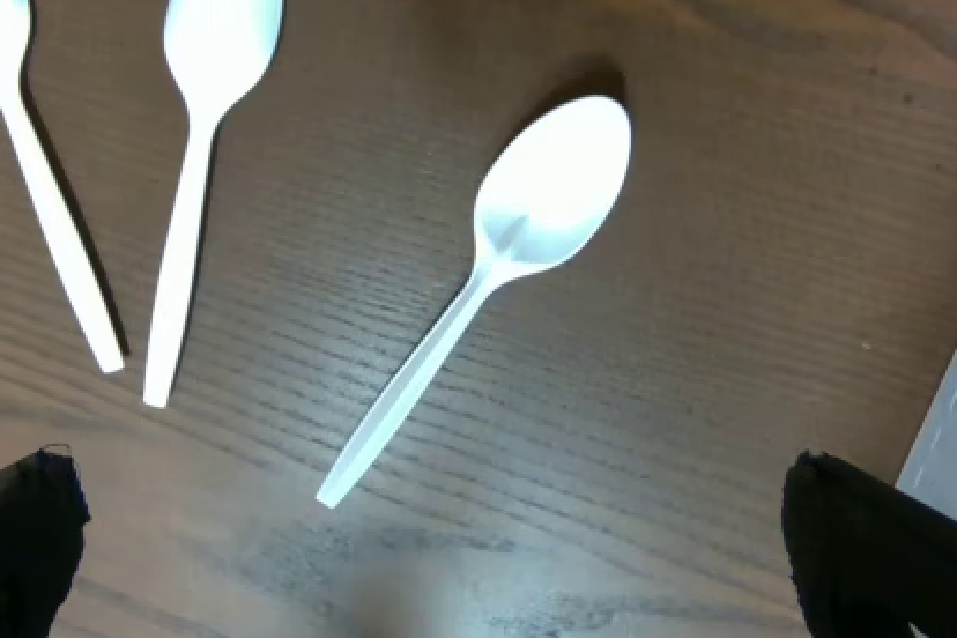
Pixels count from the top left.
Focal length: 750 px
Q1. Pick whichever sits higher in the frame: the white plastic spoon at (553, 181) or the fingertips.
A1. the white plastic spoon at (553, 181)

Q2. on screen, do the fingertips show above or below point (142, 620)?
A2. above

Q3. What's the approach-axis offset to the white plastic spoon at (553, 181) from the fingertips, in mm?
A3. 141

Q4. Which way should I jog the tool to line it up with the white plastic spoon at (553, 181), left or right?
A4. right

